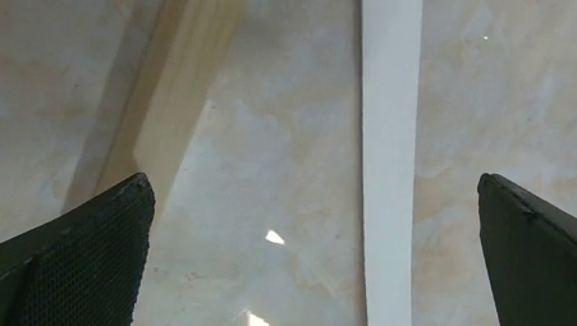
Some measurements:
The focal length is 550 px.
Input: Estimate the distance from the camera to the point at (443, 23).
Output: 20.3 cm.
Input: What's the camera depth reading for the point at (10, 78)?
Output: 14.4 cm.
Input: What's the as-the-crow-flies distance from the point at (485, 55) to the point at (10, 78)?
Output: 17.4 cm.
Input: How far from the camera would you say the point at (485, 55) is?
Output: 22.3 cm.
Input: The point at (146, 65) — depth?
Output: 15.8 cm.
Input: Compute the depth of the point at (344, 114) in camera coordinates.
Output: 20.3 cm.
Input: Hey, which is nearer the camera, the point at (420, 152) or the point at (367, 7)?
Output: The point at (367, 7).
Input: Using depth, how far is the point at (443, 23) from the point at (146, 65)?
Output: 11.2 cm.
